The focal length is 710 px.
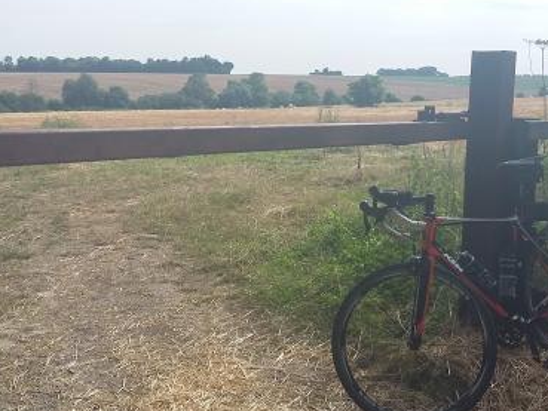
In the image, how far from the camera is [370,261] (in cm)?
559

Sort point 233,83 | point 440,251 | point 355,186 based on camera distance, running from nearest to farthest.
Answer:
point 440,251, point 355,186, point 233,83

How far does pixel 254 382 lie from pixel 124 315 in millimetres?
1678

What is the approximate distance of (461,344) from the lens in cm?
394

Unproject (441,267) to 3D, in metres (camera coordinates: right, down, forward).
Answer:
(0.81, 0.30, 3.44)

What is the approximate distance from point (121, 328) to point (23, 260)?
103 inches

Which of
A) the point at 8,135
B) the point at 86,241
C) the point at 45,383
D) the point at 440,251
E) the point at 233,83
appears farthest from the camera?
the point at 233,83

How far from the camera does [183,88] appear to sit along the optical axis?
195ft

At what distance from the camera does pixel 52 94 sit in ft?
192

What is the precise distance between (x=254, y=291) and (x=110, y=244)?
274cm

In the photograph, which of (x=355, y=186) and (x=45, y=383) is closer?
(x=45, y=383)

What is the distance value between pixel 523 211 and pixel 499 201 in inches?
7.3

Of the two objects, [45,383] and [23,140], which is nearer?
[23,140]

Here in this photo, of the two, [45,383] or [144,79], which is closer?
[45,383]

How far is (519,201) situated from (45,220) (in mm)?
7004

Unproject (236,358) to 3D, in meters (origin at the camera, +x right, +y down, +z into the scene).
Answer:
(-0.23, 0.94, 4.37)

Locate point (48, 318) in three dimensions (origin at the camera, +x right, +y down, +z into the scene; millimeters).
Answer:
(-1676, 838, 5290)

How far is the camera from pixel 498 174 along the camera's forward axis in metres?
3.93

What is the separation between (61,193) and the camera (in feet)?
38.3

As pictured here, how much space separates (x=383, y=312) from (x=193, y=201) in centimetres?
595

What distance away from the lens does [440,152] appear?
11.5m

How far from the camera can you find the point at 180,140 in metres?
3.23

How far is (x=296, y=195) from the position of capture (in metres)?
10.2
